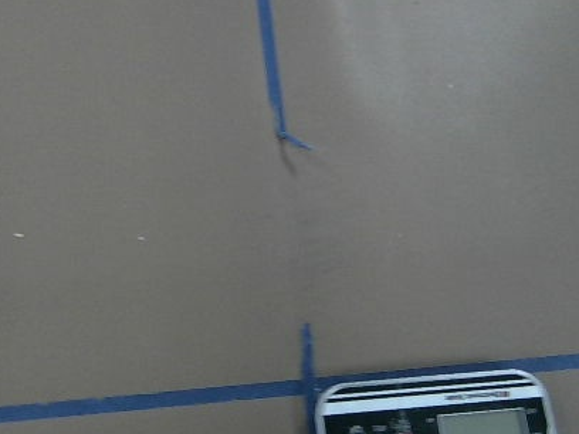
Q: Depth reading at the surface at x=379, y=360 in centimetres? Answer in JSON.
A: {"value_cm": 43.3}
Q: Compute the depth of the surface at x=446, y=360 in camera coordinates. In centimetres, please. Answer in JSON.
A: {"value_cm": 43.7}
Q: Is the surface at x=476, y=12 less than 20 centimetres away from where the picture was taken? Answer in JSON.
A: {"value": false}
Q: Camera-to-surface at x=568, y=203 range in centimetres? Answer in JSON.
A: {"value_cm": 47.9}
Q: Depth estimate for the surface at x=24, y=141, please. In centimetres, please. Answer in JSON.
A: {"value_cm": 45.5}
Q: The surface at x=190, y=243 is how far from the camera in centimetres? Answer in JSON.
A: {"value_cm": 44.4}
